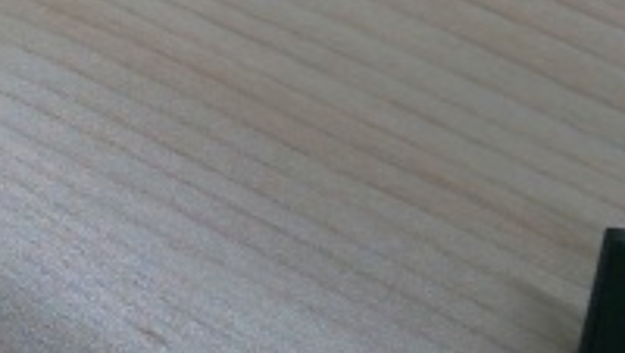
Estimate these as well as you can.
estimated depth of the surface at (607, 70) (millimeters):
133
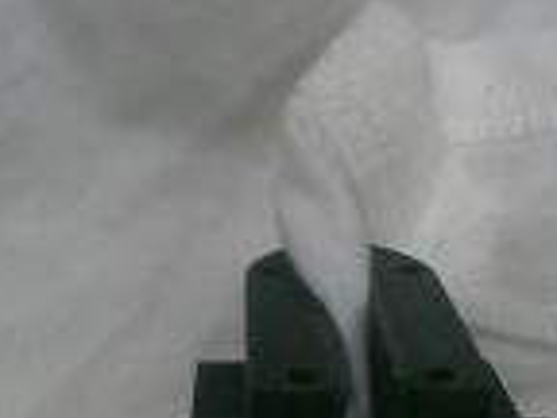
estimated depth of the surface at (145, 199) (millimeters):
115
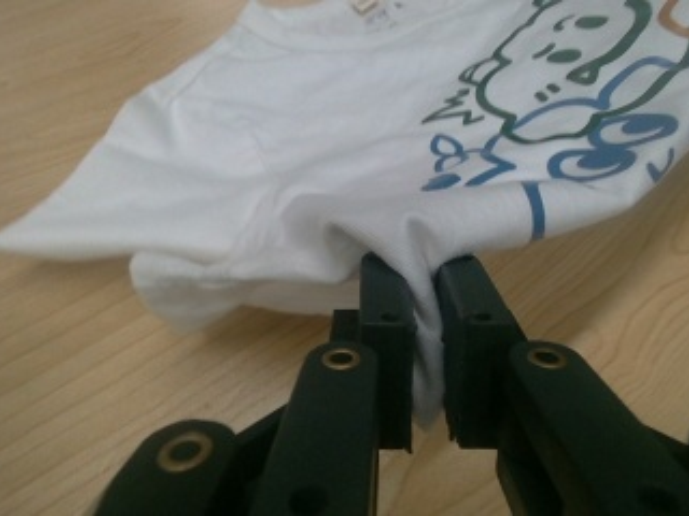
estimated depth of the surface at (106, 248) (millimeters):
178
